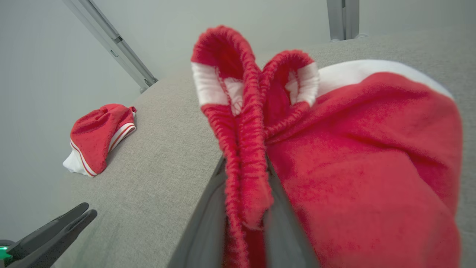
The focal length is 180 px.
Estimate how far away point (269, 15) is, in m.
0.561
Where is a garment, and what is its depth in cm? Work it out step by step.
Position in the image: (101, 128)
Edges: (77, 120), (114, 148)
Size in the image = √((114 − 77)² + (148 − 120)²) = 46 px
Real size ≈ 7.9 cm
Depth = focal length × real size / size in the image = 180 × 7.9 / 46 = 30.9 cm
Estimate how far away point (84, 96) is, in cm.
80.4
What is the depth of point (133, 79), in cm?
97.0
